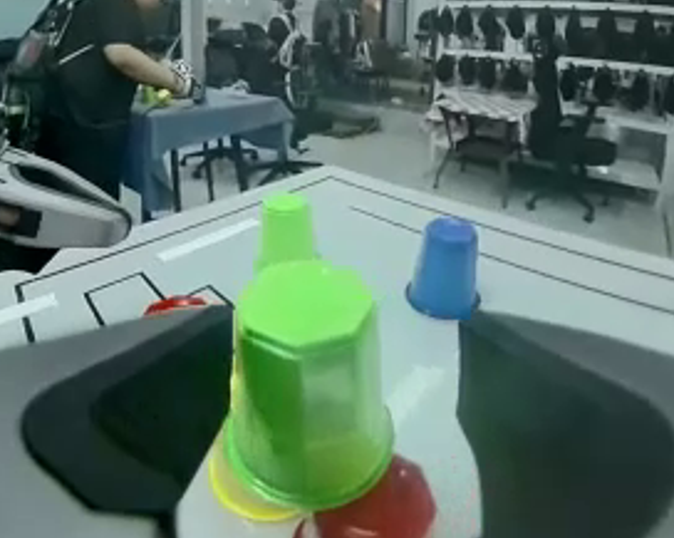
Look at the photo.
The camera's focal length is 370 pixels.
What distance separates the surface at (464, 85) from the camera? It's about 277.5 cm away.
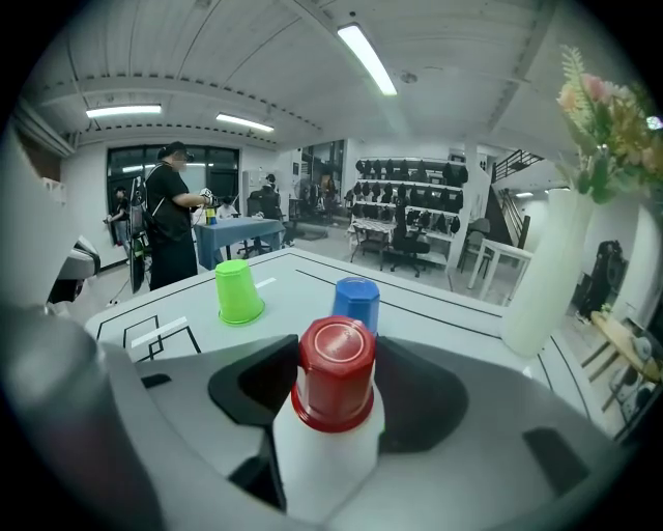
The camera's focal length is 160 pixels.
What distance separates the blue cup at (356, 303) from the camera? It's about 14.4 cm away.
